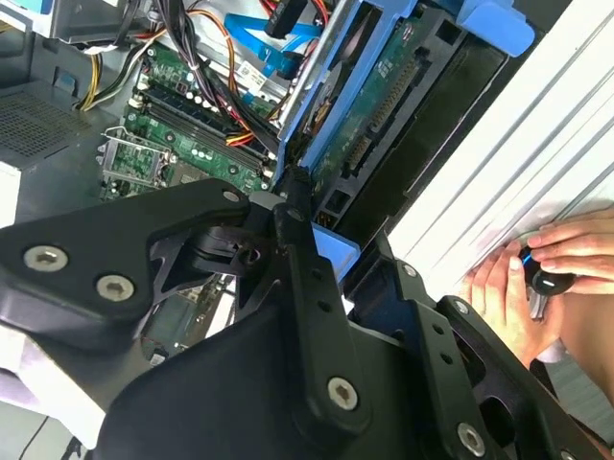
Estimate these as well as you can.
closest between the disk seen at (376, 104) and the spot at pixel (256, 425): the spot at pixel (256, 425)
farther from viewpoint the spot at pixel (600, 78) vs the spot at pixel (356, 123): the spot at pixel (600, 78)
greater camera distance (the spot at pixel (95, 328), the spot at pixel (366, 311)): the spot at pixel (366, 311)
